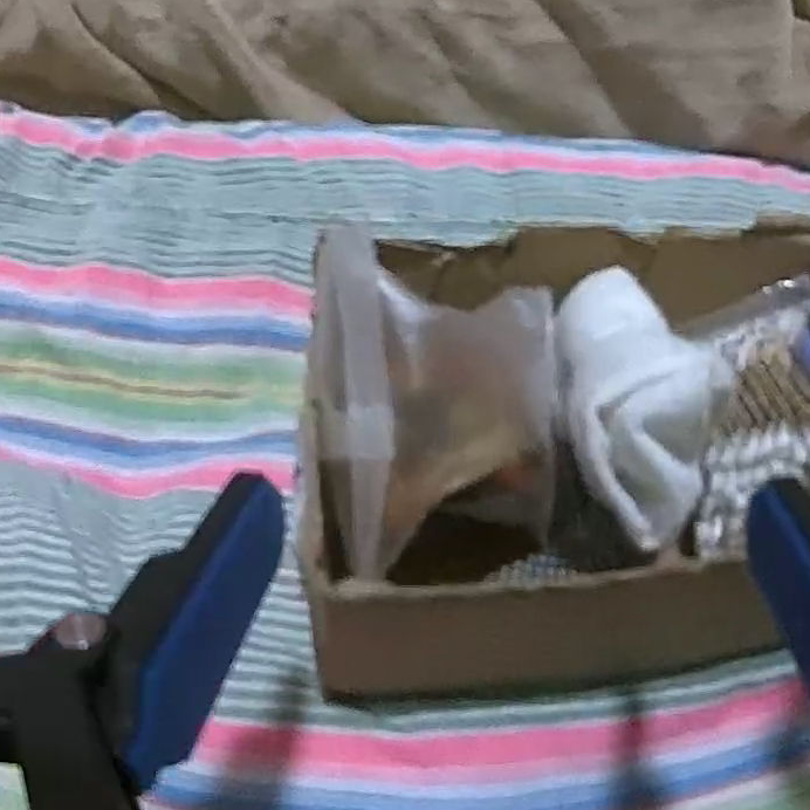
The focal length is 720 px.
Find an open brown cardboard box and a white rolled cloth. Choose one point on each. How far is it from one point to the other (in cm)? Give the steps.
Open brown cardboard box: at (574, 611), depth ≈ 13.6 cm
White rolled cloth: at (632, 400), depth ≈ 16.4 cm
Offset in the image plane ≈ 4.3 cm
Depth offset = 16.4 − 13.6 = 2.8 cm
Distance = √(offset in the image plane² + depth offset²) = √(4.3² + 2.8²) = 5.1 cm
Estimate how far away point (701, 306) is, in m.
0.250
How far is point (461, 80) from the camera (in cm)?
36.6
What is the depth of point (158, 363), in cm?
25.0
